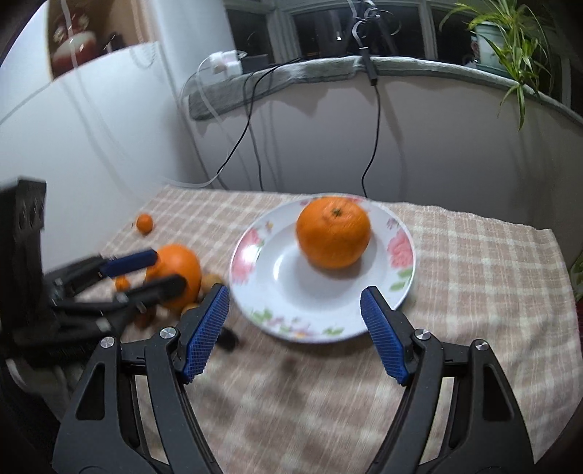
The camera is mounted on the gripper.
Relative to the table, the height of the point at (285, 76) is 17.2 cm.
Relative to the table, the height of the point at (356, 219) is 5.6 cm.
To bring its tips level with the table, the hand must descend 7.6 cm.
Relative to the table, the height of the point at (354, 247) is 4.1 cm.
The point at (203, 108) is 14.5 cm above the table.
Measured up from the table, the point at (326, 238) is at 5.1 cm.
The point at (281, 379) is 0.0 cm above the table.
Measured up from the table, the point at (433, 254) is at 0.0 cm.
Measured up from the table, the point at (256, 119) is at 8.7 cm.
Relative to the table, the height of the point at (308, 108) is 10.0 cm.
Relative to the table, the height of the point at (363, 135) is 4.2 cm.
